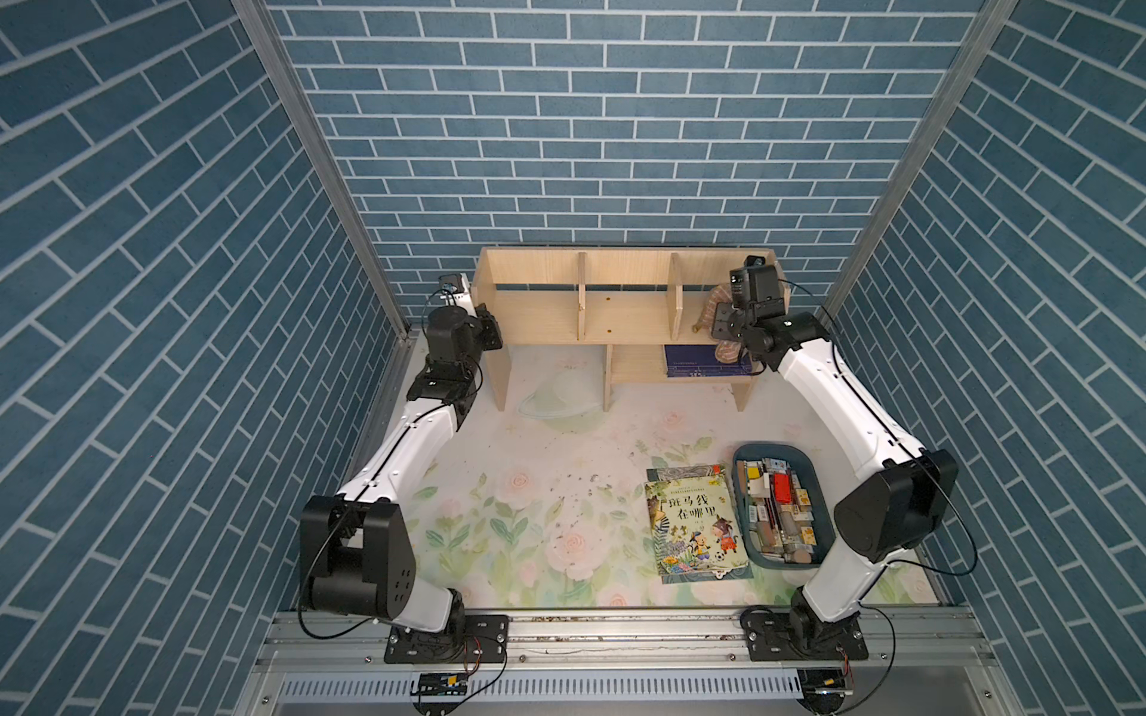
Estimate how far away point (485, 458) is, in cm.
97.6
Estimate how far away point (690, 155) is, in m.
0.901
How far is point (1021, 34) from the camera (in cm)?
68.7
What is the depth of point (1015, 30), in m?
0.701
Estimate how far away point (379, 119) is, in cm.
84.8
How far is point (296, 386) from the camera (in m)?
0.827
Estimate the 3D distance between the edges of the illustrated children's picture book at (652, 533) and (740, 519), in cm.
17.8
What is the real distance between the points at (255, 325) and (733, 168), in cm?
94.3
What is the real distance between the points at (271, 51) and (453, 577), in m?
0.970
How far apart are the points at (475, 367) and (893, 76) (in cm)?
91.1
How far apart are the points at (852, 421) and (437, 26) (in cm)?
87.6
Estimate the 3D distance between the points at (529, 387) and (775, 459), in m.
0.594
